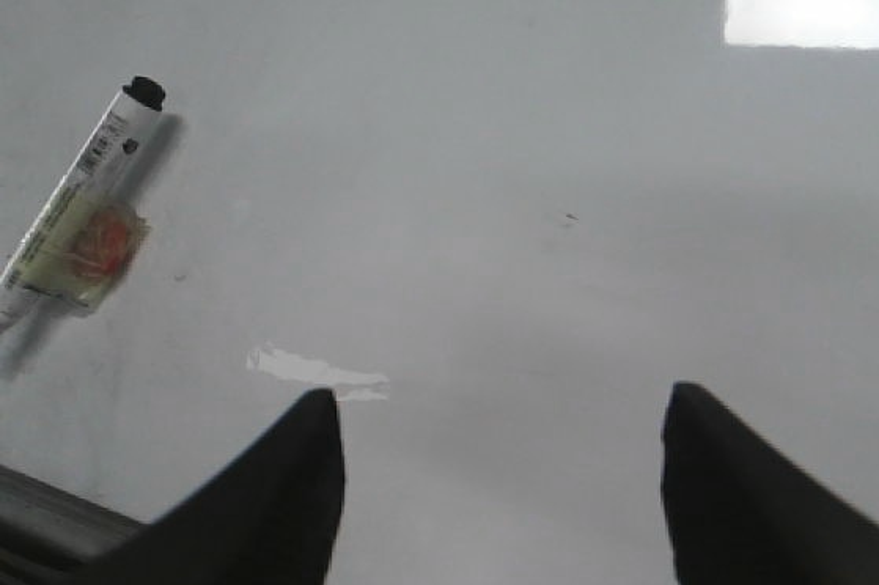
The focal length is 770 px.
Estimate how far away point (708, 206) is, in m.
0.238
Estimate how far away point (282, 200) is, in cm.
29.4
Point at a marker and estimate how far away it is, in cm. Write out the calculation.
Position in the image: (102, 159)
Endpoints: (7, 327), (156, 83)
Apparent span = √((156 − 7)² + (327 − 83)²) = 286 px
Real span ≈ 12.0 cm
Distance from the camera = focal length × real span ÷ apparent span = 770 × 12.0 ÷ 286 = 32.3 cm
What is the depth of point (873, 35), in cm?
22.9
